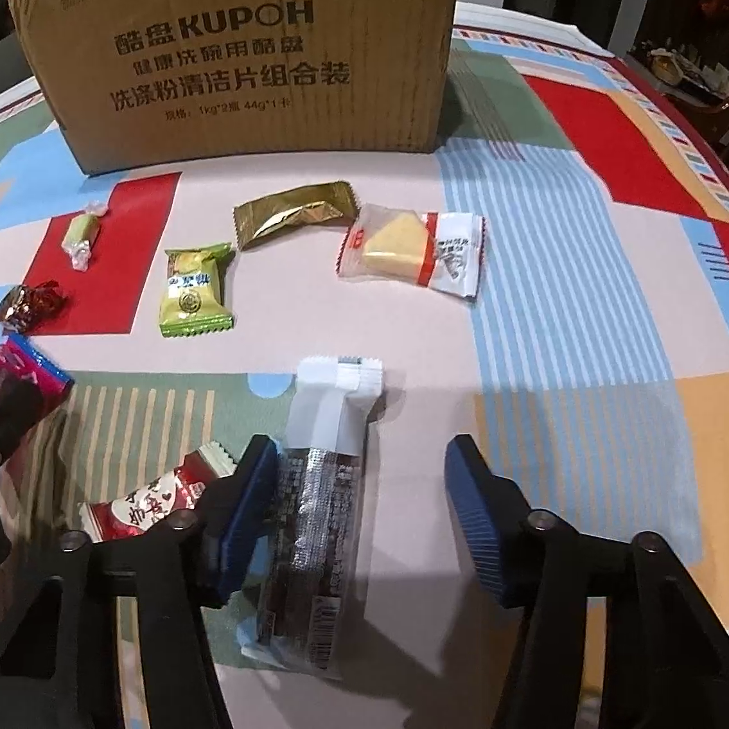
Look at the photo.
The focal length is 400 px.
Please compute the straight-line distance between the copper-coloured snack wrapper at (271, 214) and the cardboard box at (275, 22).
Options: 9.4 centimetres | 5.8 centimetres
9.4 centimetres
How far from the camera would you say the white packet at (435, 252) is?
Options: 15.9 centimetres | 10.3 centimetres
15.9 centimetres
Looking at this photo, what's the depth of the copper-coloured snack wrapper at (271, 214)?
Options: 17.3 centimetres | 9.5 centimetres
17.3 centimetres
